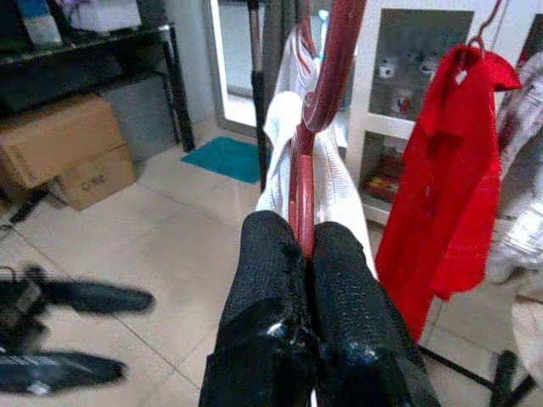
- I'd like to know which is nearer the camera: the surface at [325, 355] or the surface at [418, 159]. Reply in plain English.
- the surface at [325, 355]
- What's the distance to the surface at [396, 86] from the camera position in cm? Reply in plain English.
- 107.3 centimetres or so.
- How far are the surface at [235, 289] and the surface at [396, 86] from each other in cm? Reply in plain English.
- About 114.7 centimetres apart.
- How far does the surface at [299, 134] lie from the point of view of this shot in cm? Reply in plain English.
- Somewhere near 9.7 centimetres.
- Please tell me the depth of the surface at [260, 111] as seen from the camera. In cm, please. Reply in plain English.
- 73.7 centimetres from the camera.
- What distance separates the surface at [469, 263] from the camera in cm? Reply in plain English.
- Close to 45.4 centimetres.
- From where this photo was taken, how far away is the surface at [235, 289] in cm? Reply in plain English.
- The camera is 6.8 centimetres from the surface at [235, 289].
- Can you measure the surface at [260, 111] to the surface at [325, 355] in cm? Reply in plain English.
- About 71.2 centimetres.
